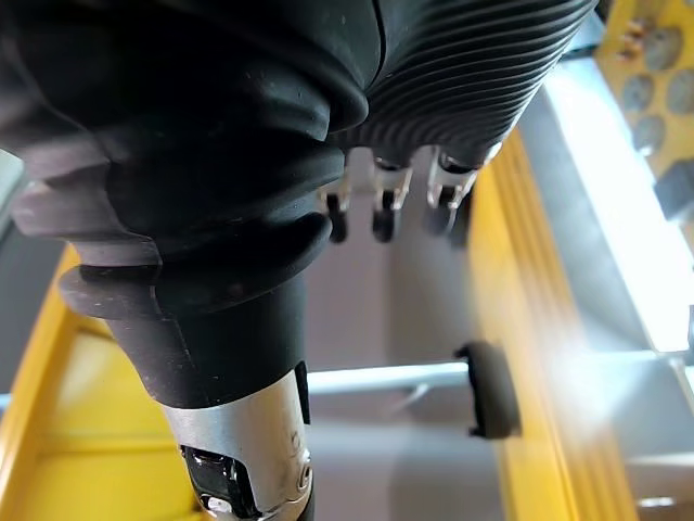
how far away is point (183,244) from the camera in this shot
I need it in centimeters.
6.1 cm
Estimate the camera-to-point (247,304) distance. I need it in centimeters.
7.2 cm
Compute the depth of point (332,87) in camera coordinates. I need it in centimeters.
6.4 cm
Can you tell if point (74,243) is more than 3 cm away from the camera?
yes
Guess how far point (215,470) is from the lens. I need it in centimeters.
9.1 cm
